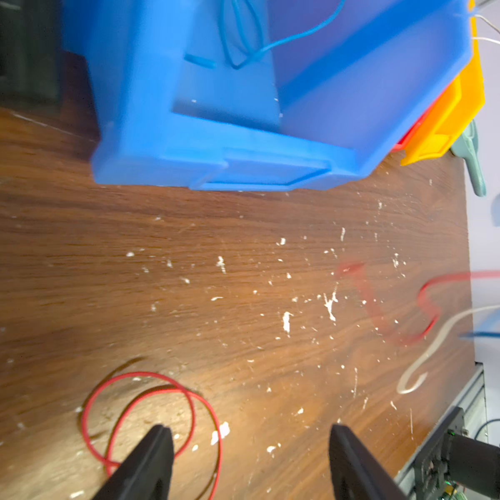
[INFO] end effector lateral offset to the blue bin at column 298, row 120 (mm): right: 36
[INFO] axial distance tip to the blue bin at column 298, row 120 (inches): 6.2
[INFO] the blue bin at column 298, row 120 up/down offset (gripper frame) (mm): up: 88
